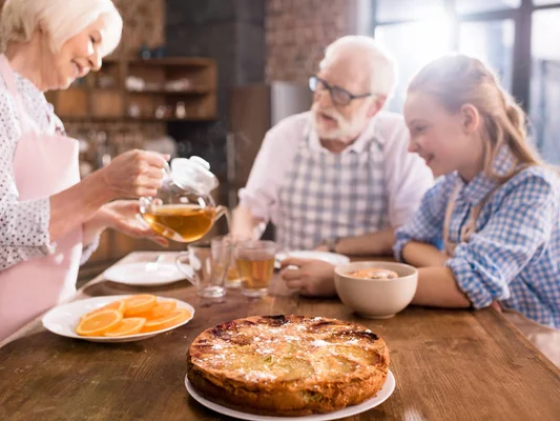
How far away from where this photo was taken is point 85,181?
53.3 inches

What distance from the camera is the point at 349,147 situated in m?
2.46

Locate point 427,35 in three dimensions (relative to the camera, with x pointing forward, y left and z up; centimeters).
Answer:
(553, -133, 158)

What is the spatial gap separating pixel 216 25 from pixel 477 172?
193 inches

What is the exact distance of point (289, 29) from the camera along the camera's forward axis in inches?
236

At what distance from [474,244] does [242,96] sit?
4.22 metres

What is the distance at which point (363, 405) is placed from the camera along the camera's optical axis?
0.83 m

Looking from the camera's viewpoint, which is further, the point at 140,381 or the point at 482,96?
the point at 482,96

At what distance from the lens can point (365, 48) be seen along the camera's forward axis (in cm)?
224

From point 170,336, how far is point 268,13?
215 inches

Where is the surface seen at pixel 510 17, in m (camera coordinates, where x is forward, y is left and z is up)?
(5.25, -1.97, 1.65)

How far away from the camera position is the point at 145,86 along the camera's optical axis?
6.13m

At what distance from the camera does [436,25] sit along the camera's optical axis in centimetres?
548

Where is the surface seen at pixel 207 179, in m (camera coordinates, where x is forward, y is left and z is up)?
(1.42, 0.17, 0.07)

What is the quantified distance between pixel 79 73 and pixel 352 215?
4.10 ft

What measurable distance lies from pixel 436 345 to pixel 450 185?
2.70ft

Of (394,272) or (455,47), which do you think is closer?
(394,272)

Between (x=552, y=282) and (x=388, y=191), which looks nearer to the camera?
(x=552, y=282)

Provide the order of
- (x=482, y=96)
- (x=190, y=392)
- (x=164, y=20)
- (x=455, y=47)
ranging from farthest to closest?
1. (x=164, y=20)
2. (x=455, y=47)
3. (x=482, y=96)
4. (x=190, y=392)

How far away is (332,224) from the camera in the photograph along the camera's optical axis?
8.15ft

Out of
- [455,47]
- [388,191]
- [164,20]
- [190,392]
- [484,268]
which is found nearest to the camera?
[190,392]

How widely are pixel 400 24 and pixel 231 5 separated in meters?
1.63

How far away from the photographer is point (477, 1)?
5368 millimetres
